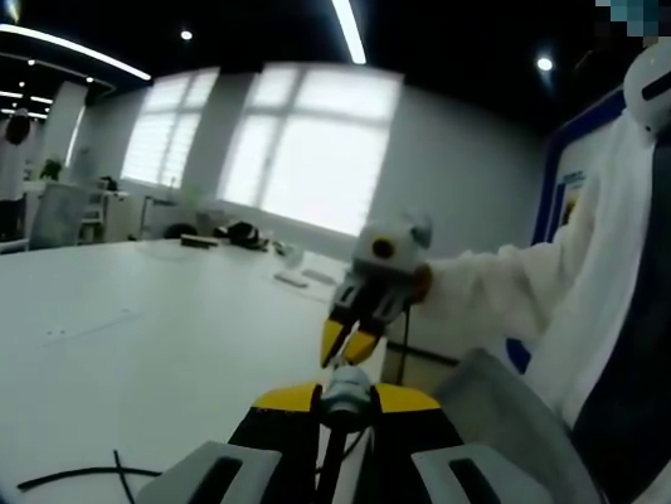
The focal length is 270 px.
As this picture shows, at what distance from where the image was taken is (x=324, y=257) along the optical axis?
1959mm

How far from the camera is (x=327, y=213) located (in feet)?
8.100

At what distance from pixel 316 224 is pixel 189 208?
47.66 inches

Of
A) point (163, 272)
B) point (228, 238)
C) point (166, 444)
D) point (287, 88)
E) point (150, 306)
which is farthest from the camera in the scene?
point (287, 88)

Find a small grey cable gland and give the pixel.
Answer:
(349, 392)

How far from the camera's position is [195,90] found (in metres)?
2.676

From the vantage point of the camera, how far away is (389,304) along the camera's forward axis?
0.281 meters

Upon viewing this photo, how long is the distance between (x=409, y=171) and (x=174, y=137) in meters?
2.910

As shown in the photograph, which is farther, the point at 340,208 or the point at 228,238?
the point at 340,208

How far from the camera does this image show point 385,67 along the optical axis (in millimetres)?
2179

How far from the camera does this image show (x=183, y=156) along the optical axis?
276.2 cm

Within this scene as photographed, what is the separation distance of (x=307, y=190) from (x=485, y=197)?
1.664m

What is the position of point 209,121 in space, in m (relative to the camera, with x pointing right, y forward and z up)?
(-1.504, 2.656, 1.562)

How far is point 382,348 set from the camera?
2.393 feet

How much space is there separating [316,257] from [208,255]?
846mm

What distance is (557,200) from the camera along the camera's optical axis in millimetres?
1649

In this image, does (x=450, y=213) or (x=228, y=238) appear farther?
(x=450, y=213)

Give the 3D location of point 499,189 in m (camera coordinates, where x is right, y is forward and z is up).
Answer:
(1.500, 2.081, 0.591)
